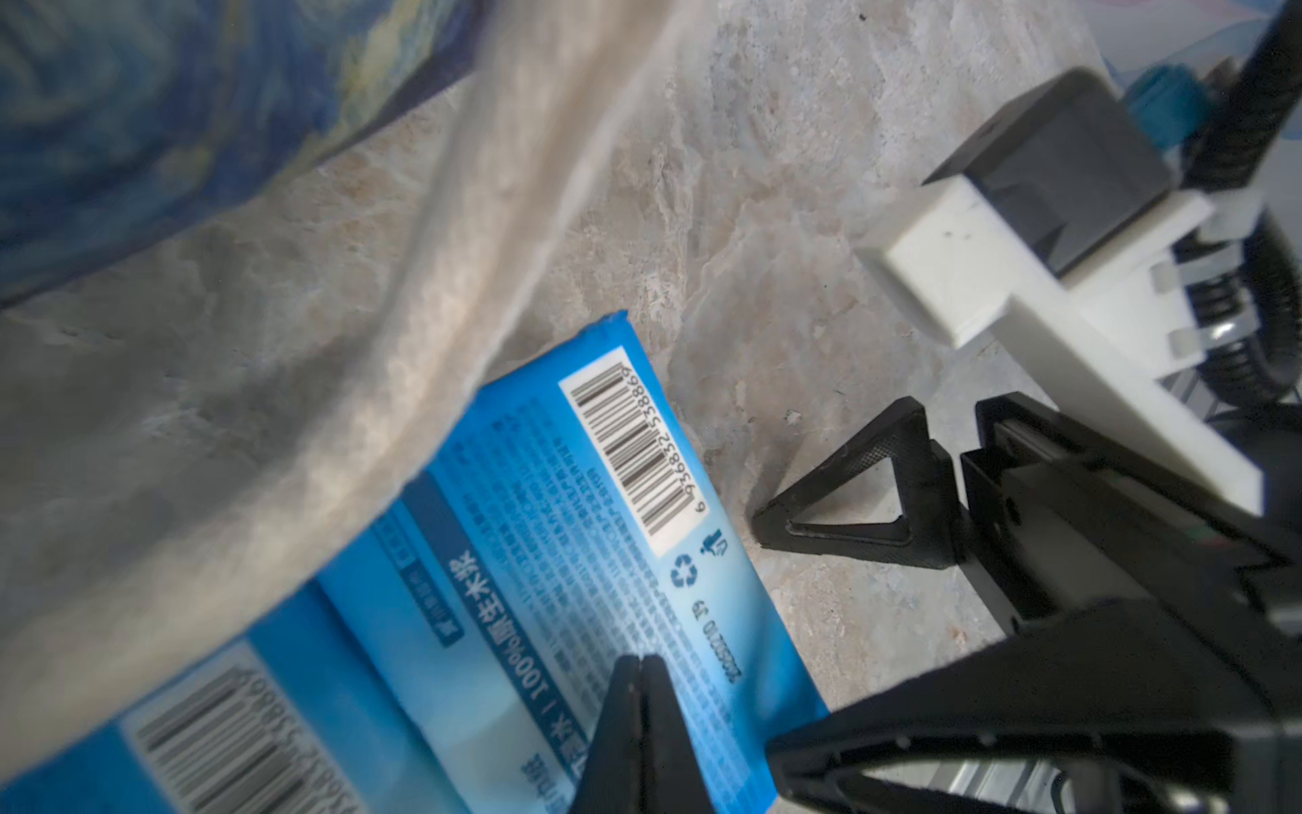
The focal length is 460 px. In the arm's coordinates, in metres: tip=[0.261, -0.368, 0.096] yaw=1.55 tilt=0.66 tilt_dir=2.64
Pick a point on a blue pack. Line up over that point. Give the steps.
Blue pack: pixel (563, 530)
Going straight down, the gripper lands at: (626, 652)
Error right in the image ≈ -0.015 m
Error up in the image ≈ 0.028 m
Image right, in the arm's axes = (cos(yaw), sin(yaw)) = (cos(1.55), sin(1.55)) = (0.021, 1.000)
Image up, in the arm's axes = (-sin(yaw), cos(yaw)) = (-1.000, 0.021)
Move = error right × image right + error up × image up = -0.015 × (0.021, 1.000) + 0.028 × (-1.000, 0.021) = (-0.028, -0.014) m
Goal = tip + move = (0.261, -0.368) + (-0.028, -0.014) = (0.233, -0.382) m
Distance to move = √((-0.028)² + (-0.014)²) = 0.031 m
Lined up before the move (within 0.02 m)? 0.031 ≥ 0.02, so no
